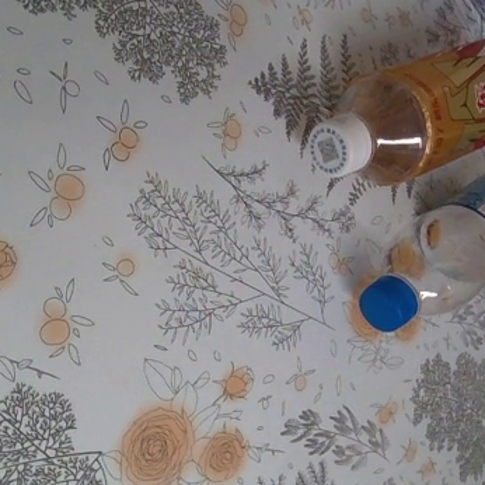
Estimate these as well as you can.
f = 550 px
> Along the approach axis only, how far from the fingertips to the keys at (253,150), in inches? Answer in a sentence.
I can't spot any keys.
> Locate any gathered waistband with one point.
I don't see any gathered waistband in this image.
